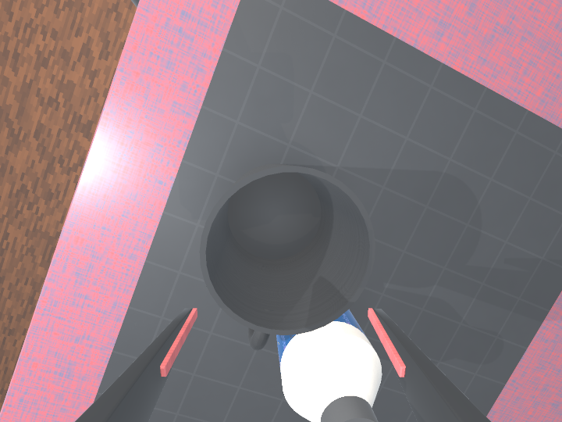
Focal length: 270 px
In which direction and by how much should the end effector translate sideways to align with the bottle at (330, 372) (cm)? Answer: Right by 2.8 cm.
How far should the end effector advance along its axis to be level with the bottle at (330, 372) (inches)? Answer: 0.9 in.
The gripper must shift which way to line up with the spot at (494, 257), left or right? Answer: Right.
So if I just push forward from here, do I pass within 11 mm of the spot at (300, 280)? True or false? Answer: False.
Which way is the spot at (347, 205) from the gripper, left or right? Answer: Right.
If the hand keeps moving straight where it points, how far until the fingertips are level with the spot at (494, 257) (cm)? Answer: 15.2 cm.
